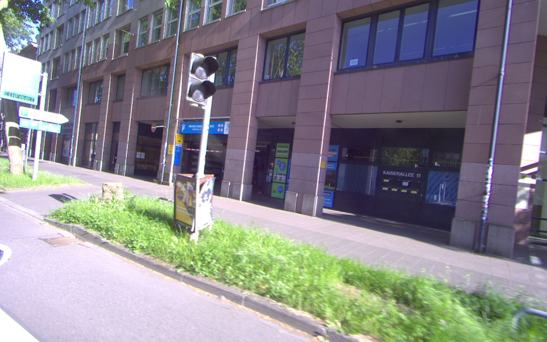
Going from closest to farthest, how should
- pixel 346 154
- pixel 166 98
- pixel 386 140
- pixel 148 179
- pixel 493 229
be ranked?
pixel 493 229, pixel 386 140, pixel 346 154, pixel 166 98, pixel 148 179

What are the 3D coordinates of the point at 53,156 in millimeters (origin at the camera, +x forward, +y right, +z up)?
(28521, -22474, 2182)

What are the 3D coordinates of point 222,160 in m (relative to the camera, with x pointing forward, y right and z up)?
(20.01, -3.73, 1.27)

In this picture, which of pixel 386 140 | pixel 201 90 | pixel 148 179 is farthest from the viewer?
pixel 148 179

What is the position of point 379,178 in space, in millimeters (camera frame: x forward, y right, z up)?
(11957, 4461, 3)

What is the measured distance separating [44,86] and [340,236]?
128 feet

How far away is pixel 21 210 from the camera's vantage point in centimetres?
672

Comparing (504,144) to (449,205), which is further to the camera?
(449,205)

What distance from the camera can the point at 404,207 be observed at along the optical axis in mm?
11324

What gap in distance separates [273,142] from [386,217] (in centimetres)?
700

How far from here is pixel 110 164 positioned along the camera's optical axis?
22.1 meters

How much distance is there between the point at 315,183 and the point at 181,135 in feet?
31.0

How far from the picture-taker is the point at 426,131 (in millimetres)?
10986

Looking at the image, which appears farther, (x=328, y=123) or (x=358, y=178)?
(x=358, y=178)

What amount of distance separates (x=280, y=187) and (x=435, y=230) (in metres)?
7.45

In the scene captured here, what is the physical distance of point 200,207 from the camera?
4624 mm

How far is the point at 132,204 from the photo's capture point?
6475 millimetres

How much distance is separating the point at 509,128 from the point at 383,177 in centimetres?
503

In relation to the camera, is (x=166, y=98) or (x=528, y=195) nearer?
(x=528, y=195)

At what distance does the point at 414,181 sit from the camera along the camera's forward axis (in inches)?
439

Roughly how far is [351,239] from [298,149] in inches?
181

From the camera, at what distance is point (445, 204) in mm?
10507

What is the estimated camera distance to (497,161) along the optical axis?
7.27m
